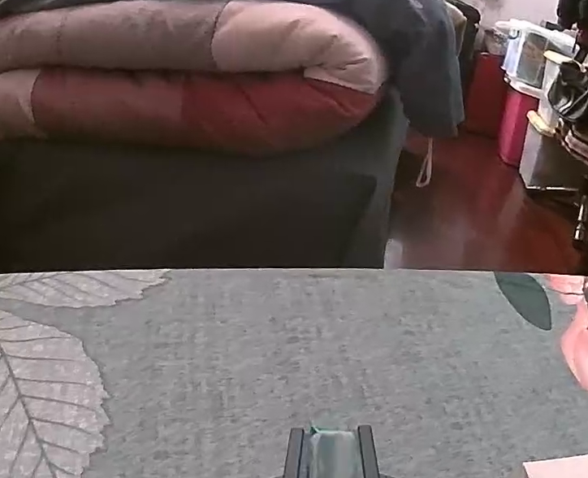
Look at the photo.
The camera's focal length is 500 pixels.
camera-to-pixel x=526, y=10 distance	255.8 cm
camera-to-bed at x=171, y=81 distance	53.1 cm
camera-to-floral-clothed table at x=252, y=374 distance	26.3 cm
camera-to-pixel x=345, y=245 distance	56.3 cm
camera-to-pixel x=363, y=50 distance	46.1 cm
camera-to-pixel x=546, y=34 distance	199.8 cm
